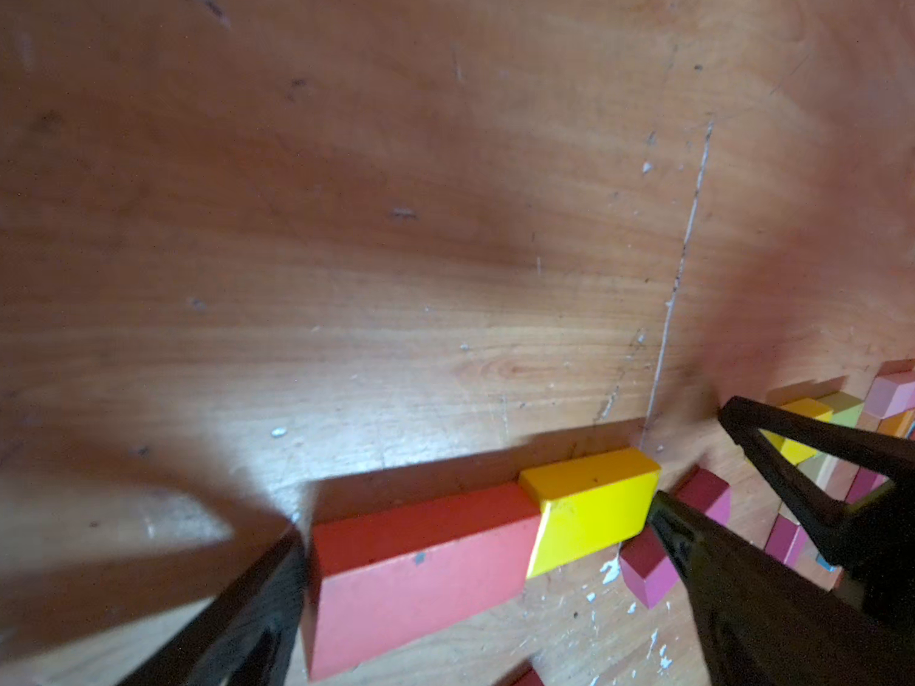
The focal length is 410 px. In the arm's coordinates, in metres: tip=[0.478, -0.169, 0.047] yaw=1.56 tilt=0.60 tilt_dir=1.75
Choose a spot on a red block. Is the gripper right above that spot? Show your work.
Red block: pixel (417, 566)
Going straight down, the gripper lands at: (465, 516)
Gap right in the picture ≈ -0.015 m
Gap up in the picture ≈ -0.003 m
Picture right, in the arm's axes = (cos(yaw), sin(yaw)) = (cos(1.56), sin(1.56)) = (0.011, 1.000)
Picture up, in the arm's axes = (-sin(yaw), cos(yaw)) = (-1.000, 0.011)
Move = gap right × picture right + gap up × picture up = -0.015 × (0.011, 1.000) + (-0.003) × (-1.000, 0.011) = (0.003, -0.015) m
New position = tip + move = (0.478, -0.169) + (0.003, -0.015) = (0.481, -0.184) m
Length of the move = √(0.003² + (-0.015)²) = 0.015 m
Lined up (within 0.02 m)? 0.015 < 0.02, so yes
